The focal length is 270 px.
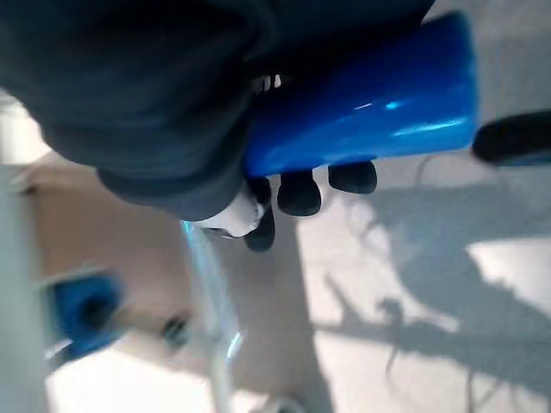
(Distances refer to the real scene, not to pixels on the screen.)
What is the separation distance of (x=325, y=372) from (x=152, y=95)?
0.58 meters

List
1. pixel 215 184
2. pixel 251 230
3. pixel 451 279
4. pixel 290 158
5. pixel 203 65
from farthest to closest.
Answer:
pixel 451 279 → pixel 251 230 → pixel 290 158 → pixel 215 184 → pixel 203 65

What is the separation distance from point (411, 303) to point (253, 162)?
0.45 meters

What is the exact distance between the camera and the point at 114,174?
7.2cm

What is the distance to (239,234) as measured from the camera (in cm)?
12.5

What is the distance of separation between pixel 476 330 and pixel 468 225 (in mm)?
162

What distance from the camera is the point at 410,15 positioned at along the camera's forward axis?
0.07 m

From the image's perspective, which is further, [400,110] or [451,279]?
[451,279]

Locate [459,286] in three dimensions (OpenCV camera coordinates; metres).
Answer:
(0.302, 0.102, 0.417)

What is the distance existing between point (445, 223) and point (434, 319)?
15.6 cm

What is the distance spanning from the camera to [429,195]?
1.375 ft

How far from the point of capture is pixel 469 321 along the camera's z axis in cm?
41.6

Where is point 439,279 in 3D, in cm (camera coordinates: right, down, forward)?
(27.8, 9.4, 42.7)

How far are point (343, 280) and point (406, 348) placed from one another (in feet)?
0.48

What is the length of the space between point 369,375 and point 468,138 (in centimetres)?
52.0

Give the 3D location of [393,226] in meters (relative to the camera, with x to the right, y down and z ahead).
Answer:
(0.216, 0.012, 0.446)

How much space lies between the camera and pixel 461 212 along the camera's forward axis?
404mm

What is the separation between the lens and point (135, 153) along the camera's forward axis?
0.203ft

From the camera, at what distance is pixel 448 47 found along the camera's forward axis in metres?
0.08

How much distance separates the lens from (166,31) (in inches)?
1.84

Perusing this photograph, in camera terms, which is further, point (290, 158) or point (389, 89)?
point (290, 158)

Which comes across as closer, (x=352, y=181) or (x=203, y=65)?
(x=203, y=65)

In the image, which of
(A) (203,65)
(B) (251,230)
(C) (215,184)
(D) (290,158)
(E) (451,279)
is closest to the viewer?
(A) (203,65)
